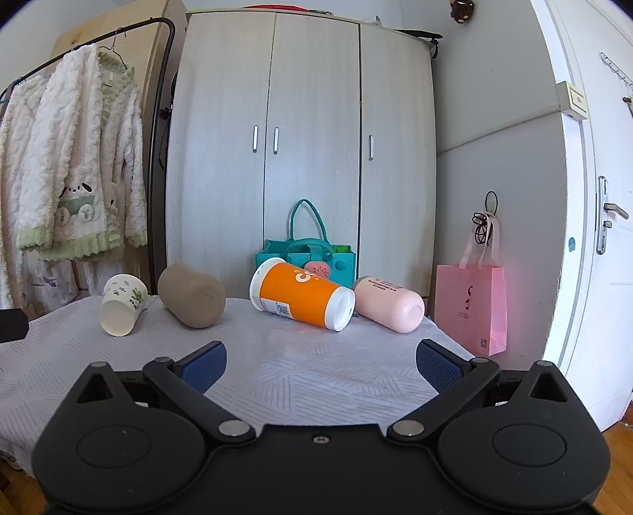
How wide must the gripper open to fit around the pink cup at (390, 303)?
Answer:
5.8 cm.
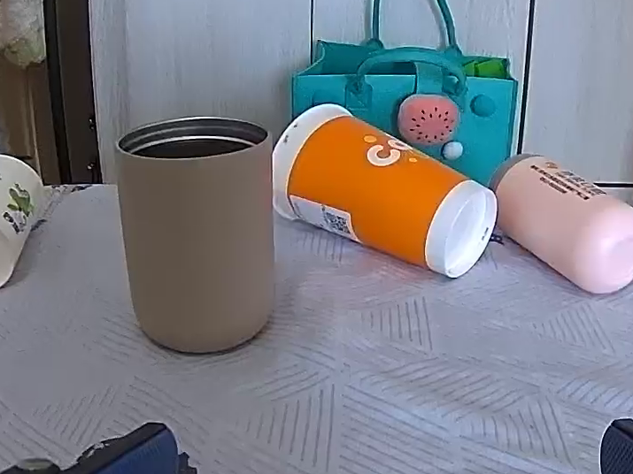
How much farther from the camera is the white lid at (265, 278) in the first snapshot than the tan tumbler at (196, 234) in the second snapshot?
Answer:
13.4 cm.
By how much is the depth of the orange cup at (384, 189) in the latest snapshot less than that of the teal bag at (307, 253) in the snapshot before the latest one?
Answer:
48.3 cm.
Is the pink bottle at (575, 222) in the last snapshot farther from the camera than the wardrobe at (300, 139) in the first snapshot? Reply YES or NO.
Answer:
NO.
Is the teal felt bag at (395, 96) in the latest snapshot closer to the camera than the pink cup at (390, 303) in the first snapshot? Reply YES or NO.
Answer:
NO.
